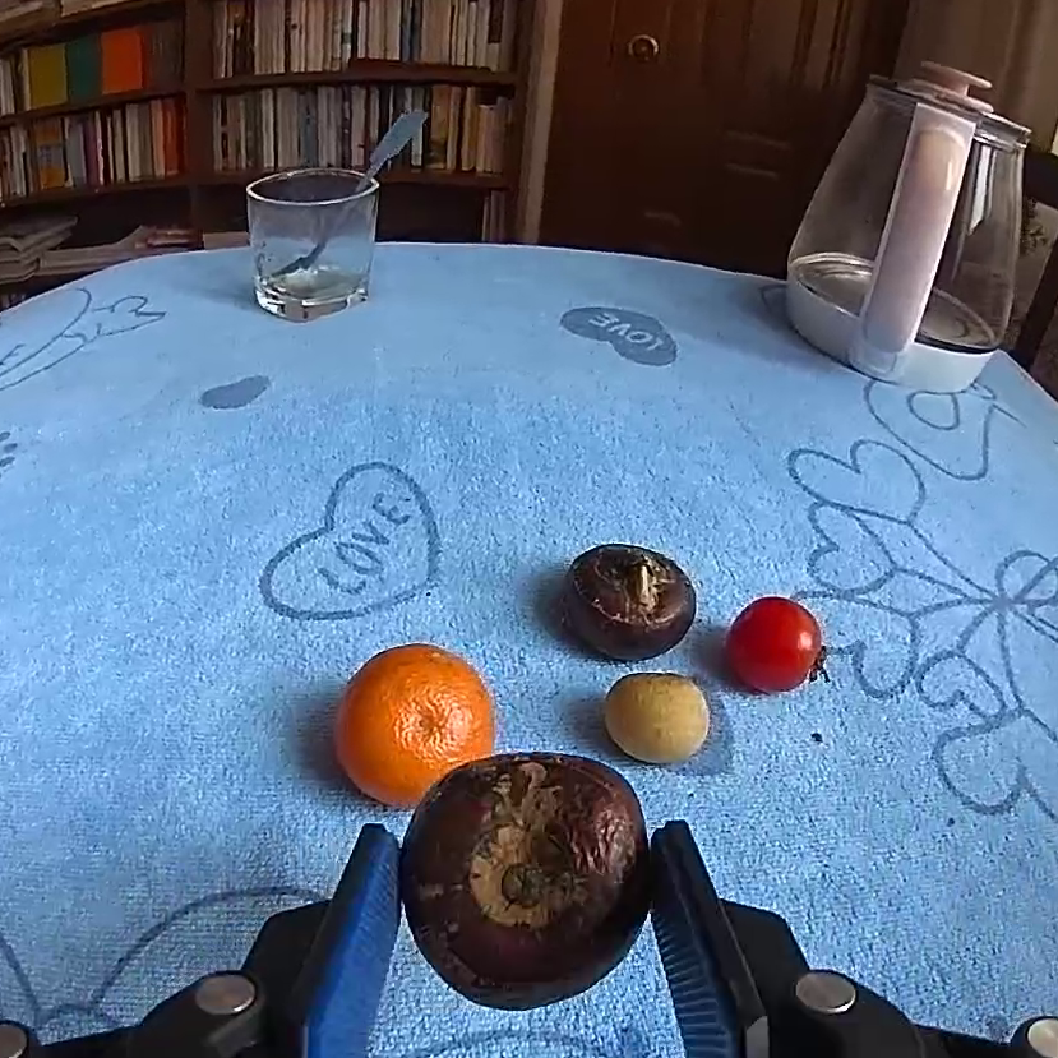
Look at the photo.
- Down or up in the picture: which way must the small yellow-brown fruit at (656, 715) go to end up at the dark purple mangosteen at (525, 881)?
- down
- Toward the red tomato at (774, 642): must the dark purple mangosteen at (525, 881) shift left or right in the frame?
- right
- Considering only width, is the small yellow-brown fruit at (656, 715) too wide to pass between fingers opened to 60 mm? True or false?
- false
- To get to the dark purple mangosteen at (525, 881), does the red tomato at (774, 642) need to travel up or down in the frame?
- down
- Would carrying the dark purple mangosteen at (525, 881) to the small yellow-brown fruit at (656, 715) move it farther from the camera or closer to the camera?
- farther
